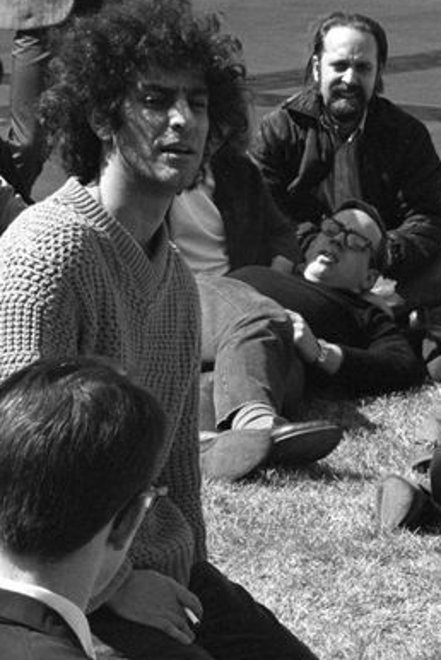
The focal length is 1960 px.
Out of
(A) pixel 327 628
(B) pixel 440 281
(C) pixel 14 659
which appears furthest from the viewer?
(B) pixel 440 281

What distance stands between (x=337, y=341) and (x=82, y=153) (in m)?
2.57

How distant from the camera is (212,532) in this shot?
490cm

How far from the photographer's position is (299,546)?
4.82 metres

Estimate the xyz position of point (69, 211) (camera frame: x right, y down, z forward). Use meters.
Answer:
(-0.27, -0.21, 3.54)

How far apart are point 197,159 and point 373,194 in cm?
308

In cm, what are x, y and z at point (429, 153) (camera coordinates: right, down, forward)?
(72, -61, 671)

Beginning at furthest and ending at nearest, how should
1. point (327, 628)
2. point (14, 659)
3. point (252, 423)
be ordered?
1. point (252, 423)
2. point (327, 628)
3. point (14, 659)

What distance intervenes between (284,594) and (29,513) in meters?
2.04

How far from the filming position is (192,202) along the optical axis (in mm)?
6372

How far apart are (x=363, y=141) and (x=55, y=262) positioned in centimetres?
333

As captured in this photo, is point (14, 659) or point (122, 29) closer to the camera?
point (14, 659)

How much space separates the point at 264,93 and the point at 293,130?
14.8ft

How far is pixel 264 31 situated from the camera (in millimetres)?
14240

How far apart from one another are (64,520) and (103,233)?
1044 mm

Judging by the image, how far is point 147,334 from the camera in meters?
3.64

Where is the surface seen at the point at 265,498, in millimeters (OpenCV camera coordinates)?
(119, 441, 5148)

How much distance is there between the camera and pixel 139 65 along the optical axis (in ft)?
12.3

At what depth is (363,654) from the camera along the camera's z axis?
421 cm

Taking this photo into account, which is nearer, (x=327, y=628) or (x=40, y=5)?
(x=327, y=628)

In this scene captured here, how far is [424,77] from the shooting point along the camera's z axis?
11.9m

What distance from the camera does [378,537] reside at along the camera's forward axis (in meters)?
4.87

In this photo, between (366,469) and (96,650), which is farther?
(366,469)
